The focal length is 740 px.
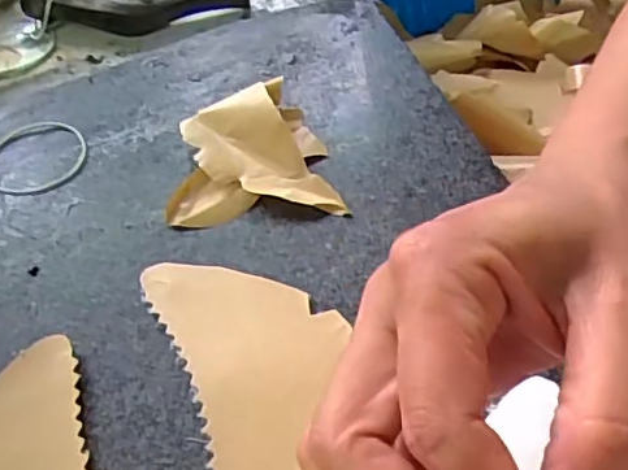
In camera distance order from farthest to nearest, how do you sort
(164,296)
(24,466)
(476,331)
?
1. (164,296)
2. (24,466)
3. (476,331)

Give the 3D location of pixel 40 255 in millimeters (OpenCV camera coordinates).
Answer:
(-134, 10, 360)

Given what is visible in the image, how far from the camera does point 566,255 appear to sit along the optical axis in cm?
18.6

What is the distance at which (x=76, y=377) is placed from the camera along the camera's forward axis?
31.2 cm

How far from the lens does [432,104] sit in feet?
1.31

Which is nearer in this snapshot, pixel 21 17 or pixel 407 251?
pixel 407 251

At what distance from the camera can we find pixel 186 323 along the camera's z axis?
325 millimetres

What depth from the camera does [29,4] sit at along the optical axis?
0.48 metres

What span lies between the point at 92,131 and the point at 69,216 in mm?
58

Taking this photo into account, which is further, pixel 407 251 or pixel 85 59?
pixel 85 59

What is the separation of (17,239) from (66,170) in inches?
1.84

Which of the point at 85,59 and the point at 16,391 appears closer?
the point at 16,391

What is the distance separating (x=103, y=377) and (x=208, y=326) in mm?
50

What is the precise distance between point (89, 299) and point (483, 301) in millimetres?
221

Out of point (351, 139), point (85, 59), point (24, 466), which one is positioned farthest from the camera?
point (85, 59)

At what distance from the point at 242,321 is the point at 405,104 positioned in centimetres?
15.6

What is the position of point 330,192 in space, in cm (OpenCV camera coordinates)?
(0.8, -2.1, 36.4)

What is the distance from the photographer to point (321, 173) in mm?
376

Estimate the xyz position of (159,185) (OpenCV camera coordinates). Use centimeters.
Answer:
(-8.0, -2.6, 38.1)

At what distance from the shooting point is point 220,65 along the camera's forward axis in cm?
43.1

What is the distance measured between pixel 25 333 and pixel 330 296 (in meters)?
0.14

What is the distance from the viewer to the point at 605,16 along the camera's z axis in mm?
712

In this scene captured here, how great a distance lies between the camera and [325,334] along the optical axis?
32.0 centimetres
